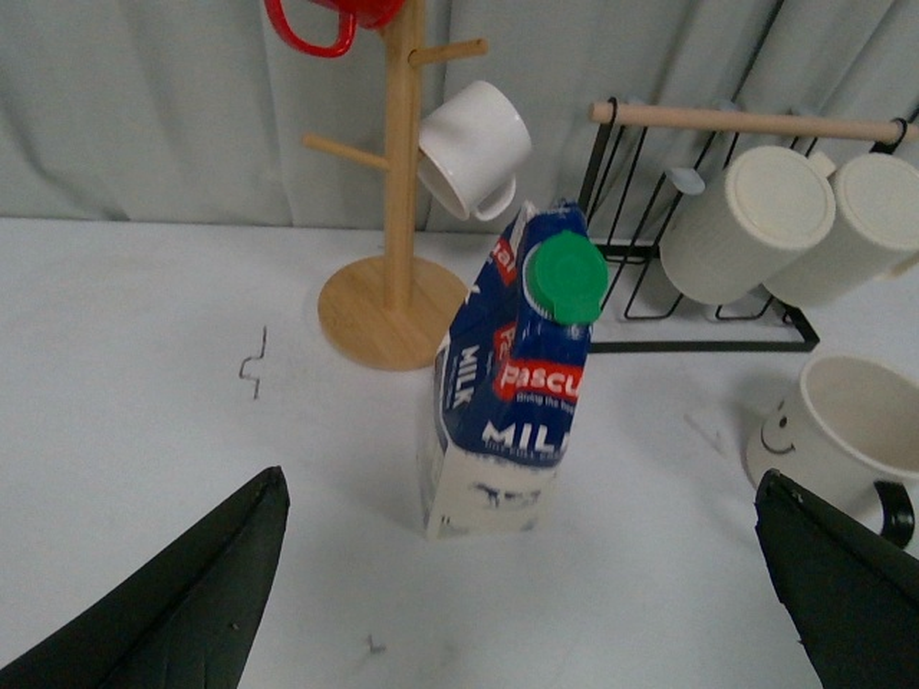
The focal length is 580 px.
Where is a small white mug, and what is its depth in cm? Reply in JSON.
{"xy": [837, 398], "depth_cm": 39.9}
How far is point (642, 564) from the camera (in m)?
0.360
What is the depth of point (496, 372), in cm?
23.6
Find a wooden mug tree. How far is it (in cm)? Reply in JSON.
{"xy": [388, 307], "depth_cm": 45.9}
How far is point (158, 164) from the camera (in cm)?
45.8
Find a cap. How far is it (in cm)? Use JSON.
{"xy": [566, 269], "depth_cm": 21.2}
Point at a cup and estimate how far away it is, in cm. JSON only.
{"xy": [474, 139], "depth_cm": 37.0}
